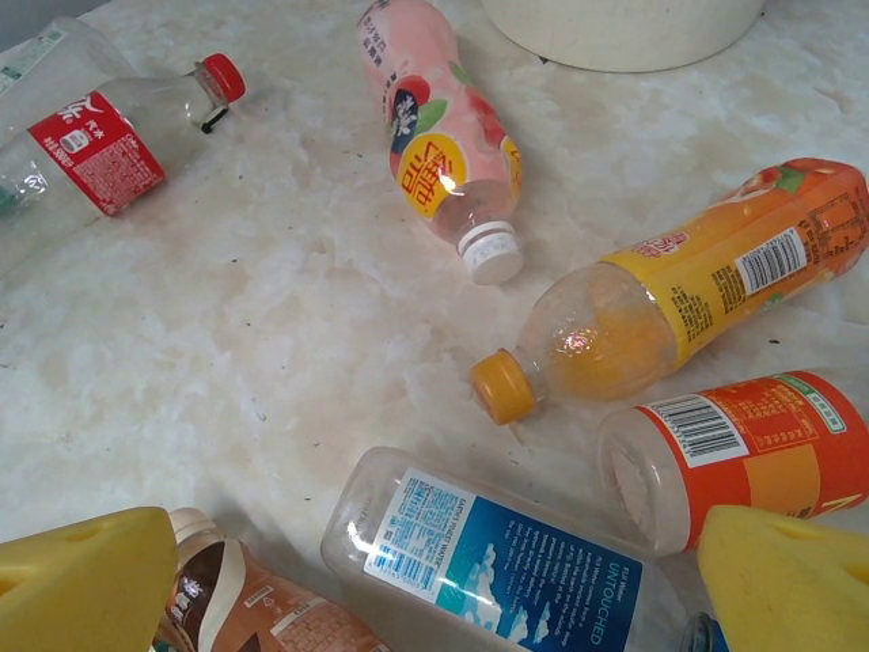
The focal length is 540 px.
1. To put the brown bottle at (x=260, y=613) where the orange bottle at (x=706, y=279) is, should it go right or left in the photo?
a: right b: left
a
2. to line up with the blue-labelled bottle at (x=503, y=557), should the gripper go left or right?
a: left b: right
b
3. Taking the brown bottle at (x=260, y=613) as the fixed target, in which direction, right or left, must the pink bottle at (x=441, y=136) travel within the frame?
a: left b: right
a
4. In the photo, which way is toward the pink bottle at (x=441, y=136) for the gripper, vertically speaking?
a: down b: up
b
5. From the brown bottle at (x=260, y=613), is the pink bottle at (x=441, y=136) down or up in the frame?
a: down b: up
b
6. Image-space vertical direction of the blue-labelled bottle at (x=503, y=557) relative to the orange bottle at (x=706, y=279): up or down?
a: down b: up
a
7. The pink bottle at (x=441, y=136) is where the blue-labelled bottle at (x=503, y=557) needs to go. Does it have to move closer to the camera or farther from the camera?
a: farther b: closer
a
